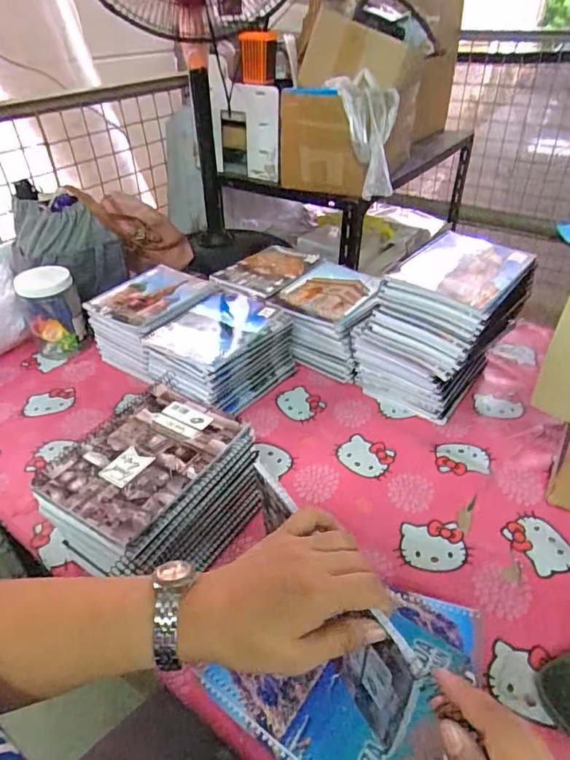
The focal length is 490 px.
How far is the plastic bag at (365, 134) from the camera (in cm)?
108.4
